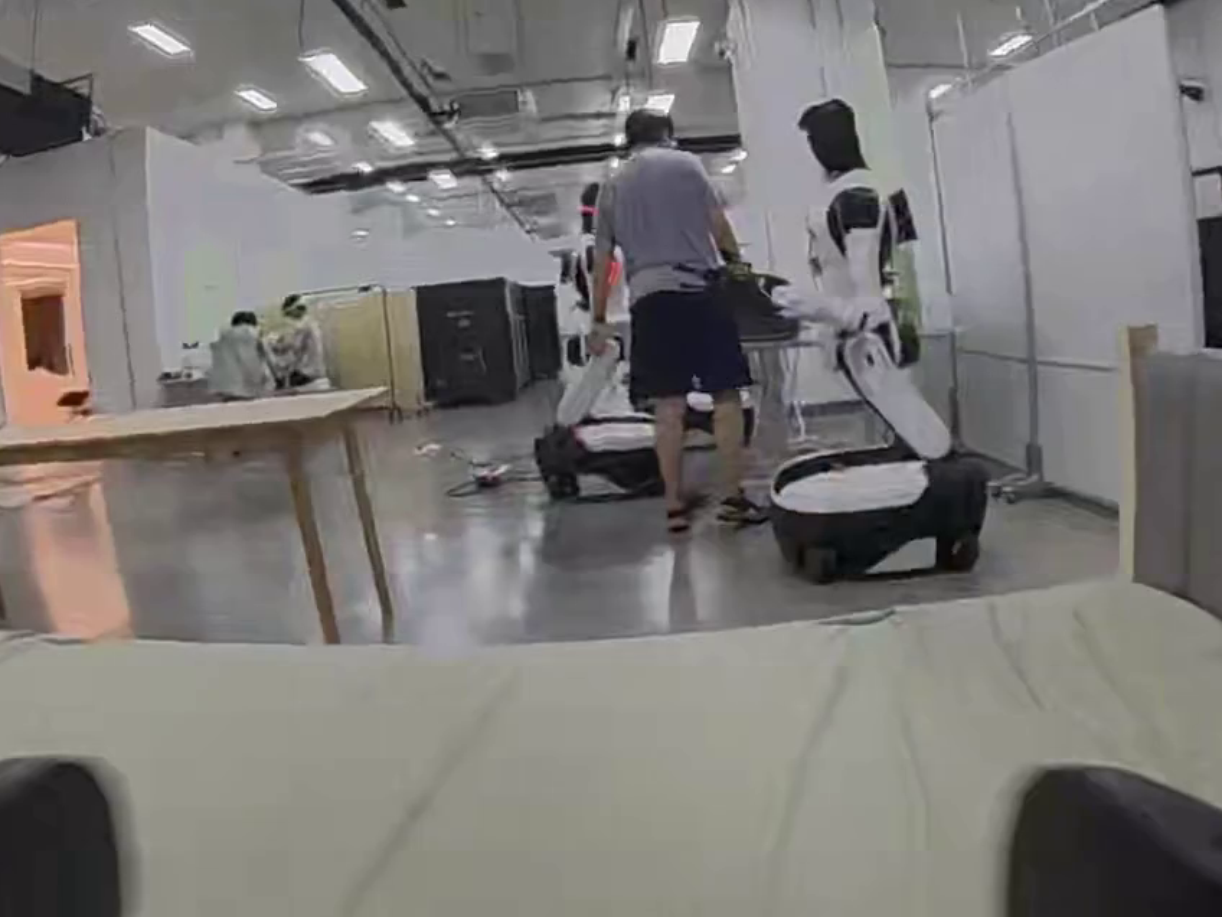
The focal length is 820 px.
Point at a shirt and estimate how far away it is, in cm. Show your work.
Location: (656, 208)
Endpoints: (640, 151), (669, 289)
Size in the image = √((669 - 640)² + (289 - 151)²) = 141 px
Actual size ≈ 56.5 cm
Depth = focal length × actual size / size in the image = 820 × 56.5 / 141 = 328.6 cm
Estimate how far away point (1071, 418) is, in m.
2.83
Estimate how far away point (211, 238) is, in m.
7.42
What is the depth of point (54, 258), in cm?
672.1
